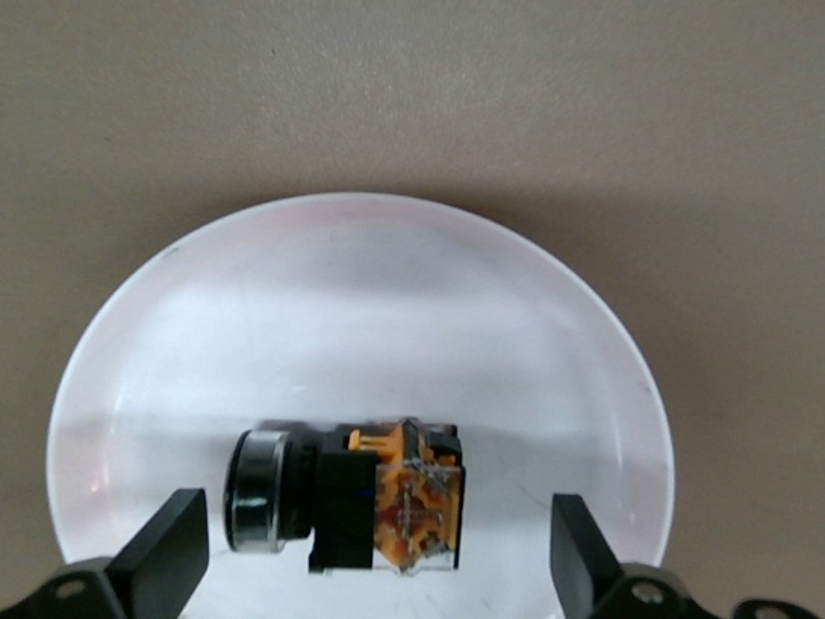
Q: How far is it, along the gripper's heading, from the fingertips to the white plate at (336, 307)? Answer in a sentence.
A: Depth-wise, along the approach, the white plate at (336, 307) lies in front of the fingers by 0.7 inches.
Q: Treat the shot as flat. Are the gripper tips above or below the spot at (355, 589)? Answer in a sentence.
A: The gripper tips appear above the spot at (355, 589) in the shot.
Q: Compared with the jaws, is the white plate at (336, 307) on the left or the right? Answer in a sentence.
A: Horizontally, the white plate at (336, 307) is offset from the gripper to the left.
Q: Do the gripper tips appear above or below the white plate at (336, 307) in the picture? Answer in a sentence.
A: In the picture, the gripper tips are below the white plate at (336, 307).
